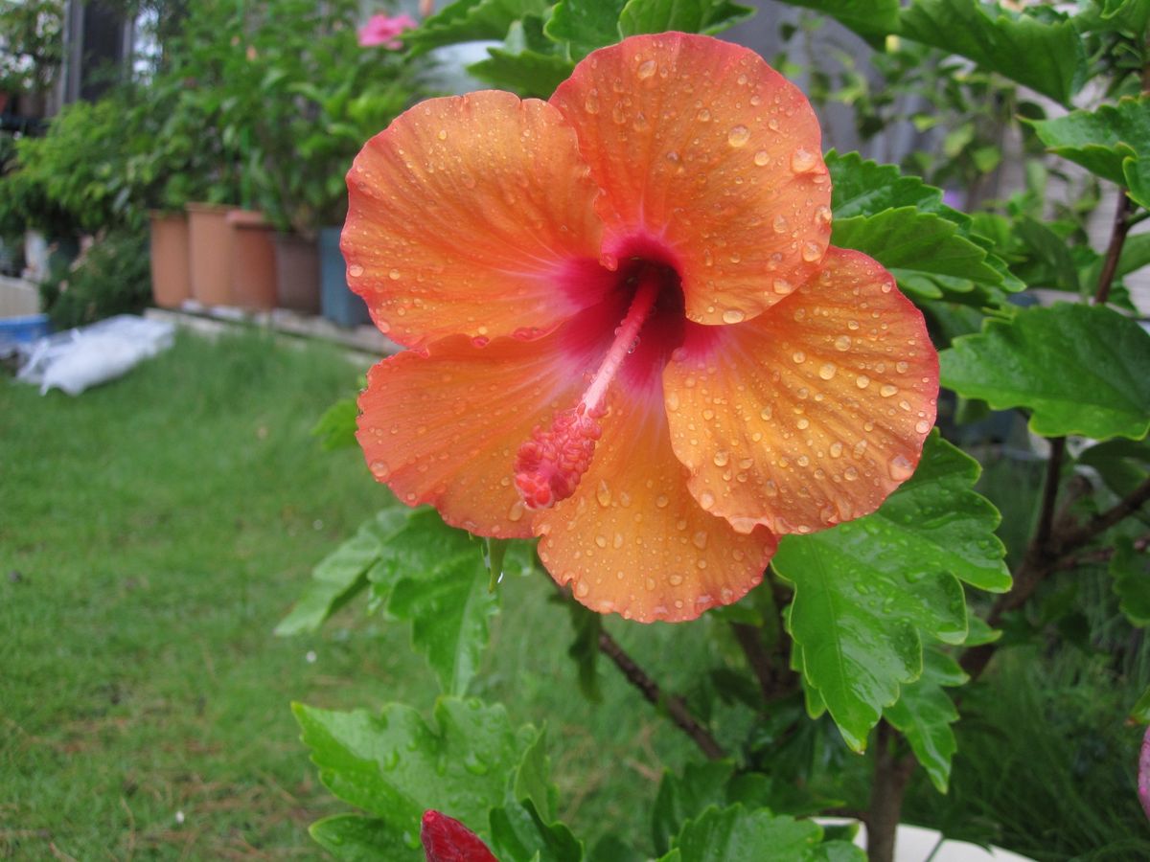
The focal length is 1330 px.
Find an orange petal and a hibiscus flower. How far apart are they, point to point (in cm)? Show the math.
Orange petal: pixel (702, 167), depth: about 30.2 cm
Hibiscus flower: pixel (632, 323), depth: about 32.0 cm
Offset across the image: about 3.7 cm
Depth offset = 32.0 - 30.2 = 1.8 cm
Total distance = sqrt(offset across the image^2 + depth offset^2) = sqrt(3.7^2 + 1.8^2) = 4.1 cm
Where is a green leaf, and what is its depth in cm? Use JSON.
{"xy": [889, 587], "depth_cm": 32.7}
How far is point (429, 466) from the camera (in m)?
0.317
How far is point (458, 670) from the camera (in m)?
0.357
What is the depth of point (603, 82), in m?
0.302
